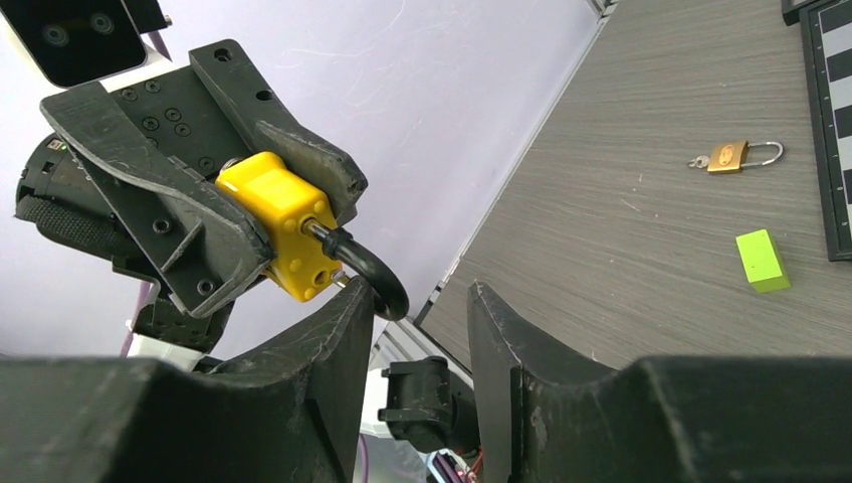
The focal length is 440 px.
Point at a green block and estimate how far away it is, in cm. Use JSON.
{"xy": [768, 277], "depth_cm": 37.0}
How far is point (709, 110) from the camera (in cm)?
52.5
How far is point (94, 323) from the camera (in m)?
0.584
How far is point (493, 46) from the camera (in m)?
0.775
